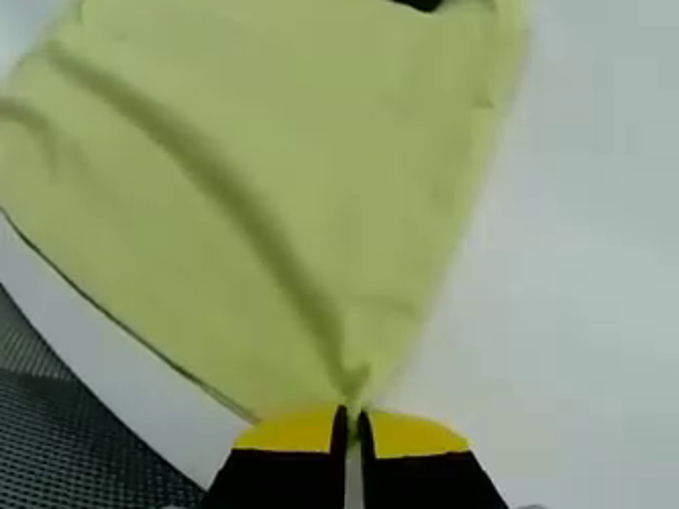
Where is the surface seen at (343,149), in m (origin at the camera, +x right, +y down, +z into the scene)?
(0.001, -0.039, 0.157)

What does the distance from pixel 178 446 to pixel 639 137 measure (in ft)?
0.681

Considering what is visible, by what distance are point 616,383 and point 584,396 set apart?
0.039 ft

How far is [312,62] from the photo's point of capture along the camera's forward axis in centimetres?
17.8

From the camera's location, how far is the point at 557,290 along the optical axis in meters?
0.125

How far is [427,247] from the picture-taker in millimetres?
138

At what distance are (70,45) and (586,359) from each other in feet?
1.113

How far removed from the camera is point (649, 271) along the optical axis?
0.119m

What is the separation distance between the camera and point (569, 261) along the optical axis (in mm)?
128

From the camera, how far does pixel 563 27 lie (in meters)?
0.167

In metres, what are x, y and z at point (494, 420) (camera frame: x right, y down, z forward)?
(0.045, 0.050, 0.115)

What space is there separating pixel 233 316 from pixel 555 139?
0.440 ft

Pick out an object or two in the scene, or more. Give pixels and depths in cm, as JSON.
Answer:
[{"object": "yellow cloth", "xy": [259, 137], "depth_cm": 16.4}]

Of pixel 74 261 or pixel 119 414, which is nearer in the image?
pixel 119 414

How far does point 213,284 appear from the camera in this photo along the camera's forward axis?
14.8cm

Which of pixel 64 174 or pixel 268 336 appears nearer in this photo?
pixel 268 336

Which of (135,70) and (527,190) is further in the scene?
(135,70)

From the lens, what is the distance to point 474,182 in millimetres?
144
